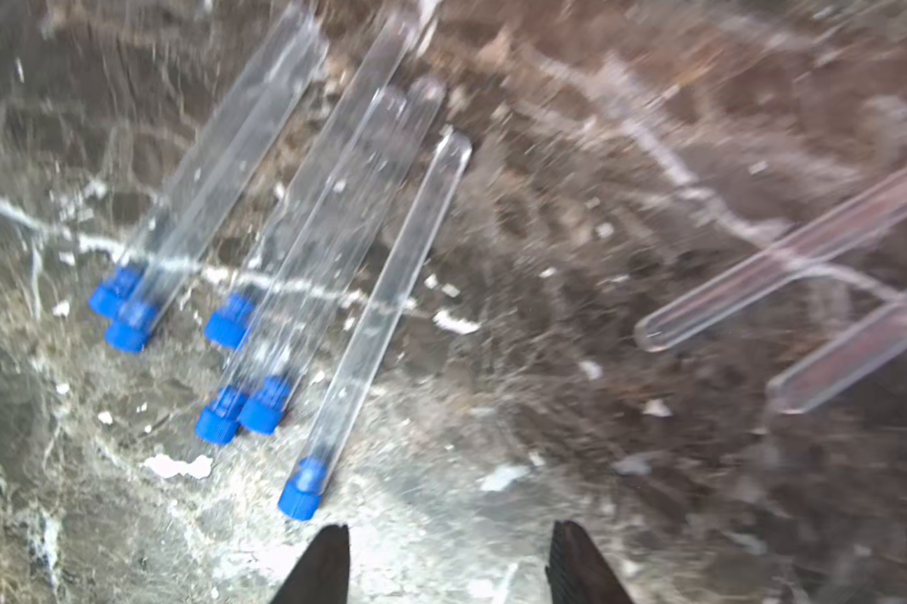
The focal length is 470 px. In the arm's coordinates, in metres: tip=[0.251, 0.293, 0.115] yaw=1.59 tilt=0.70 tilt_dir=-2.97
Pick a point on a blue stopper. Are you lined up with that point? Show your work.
Blue stopper: pixel (261, 416)
Where the gripper would land if lowered straight down: (476, 470)
Error right in the picture: about -0.088 m
Error up in the picture: about 0.020 m
Picture right, in the arm's axes = (cos(yaw), sin(yaw)) = (cos(1.59), sin(1.59)) = (-0.019, 1.000)
Picture up, in the arm's axes = (-sin(yaw), cos(yaw)) = (-1.000, -0.019)
Move = error right * picture right + error up * picture up = -0.088 * (-0.019, 1.000) + 0.020 * (-1.000, -0.019) = (-0.018, -0.088) m
New position = tip + move = (0.251, 0.293) + (-0.018, -0.088) = (0.233, 0.205) m
Distance to move = sqrt((-0.018)^2 + (-0.088)^2) = 0.090 m
Lined up (within 0.02 m)? 0.090 >= 0.02, so no
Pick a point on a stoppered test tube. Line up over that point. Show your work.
Stoppered test tube: pixel (209, 181)
Where the gripper would land if lowered straight down: (476, 470)
Error right in the picture: about -0.126 m
Error up in the picture: about 0.119 m
Picture right, in the arm's axes = (cos(yaw), sin(yaw)) = (cos(1.59), sin(1.59)) = (-0.019, 1.000)
Picture up, in the arm's axes = (-sin(yaw), cos(yaw)) = (-1.000, -0.019)
Move = error right * picture right + error up * picture up = -0.126 * (-0.019, 1.000) + 0.119 * (-1.000, -0.019) = (-0.117, -0.128) m
New position = tip + move = (0.251, 0.293) + (-0.117, -0.128) = (0.134, 0.165) m
Distance to move = sqrt((-0.117)^2 + (-0.128)^2) = 0.173 m
Lined up before moving (within 0.02 m)? 0.173 >= 0.02, so no
